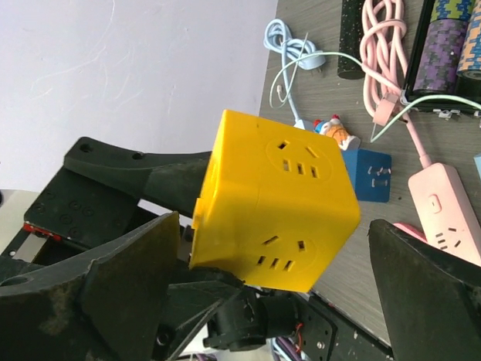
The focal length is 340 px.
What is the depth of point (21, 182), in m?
0.58
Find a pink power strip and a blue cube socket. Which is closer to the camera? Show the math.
Pink power strip: at (447, 216), depth ~ 31.7 cm
Blue cube socket: at (367, 162), depth ~ 39.0 cm
Compare the depths: 31.7 < 39.0
Closer to the camera: pink power strip
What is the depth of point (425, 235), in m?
0.34
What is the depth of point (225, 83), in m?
0.74
